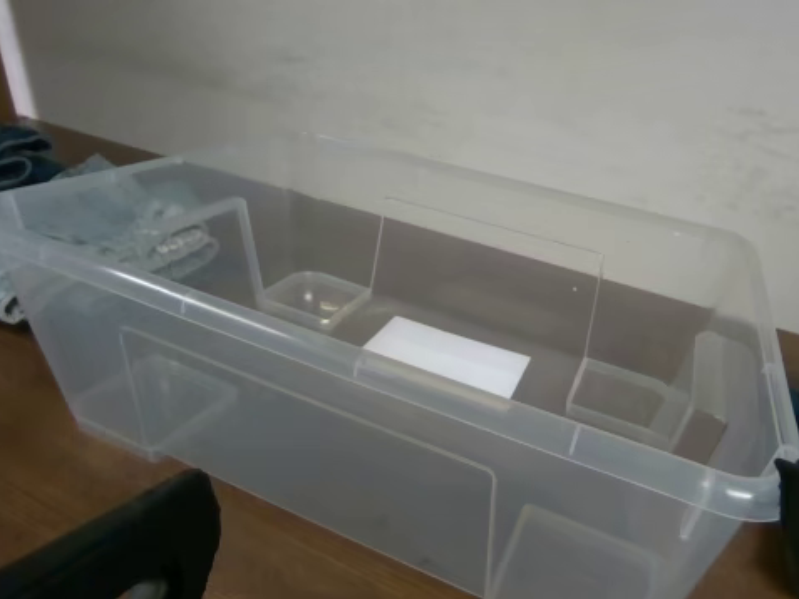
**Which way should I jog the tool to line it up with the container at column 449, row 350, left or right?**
Left

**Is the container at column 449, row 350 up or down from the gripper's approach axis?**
Down

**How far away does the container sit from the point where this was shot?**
Roughly 0.443 meters

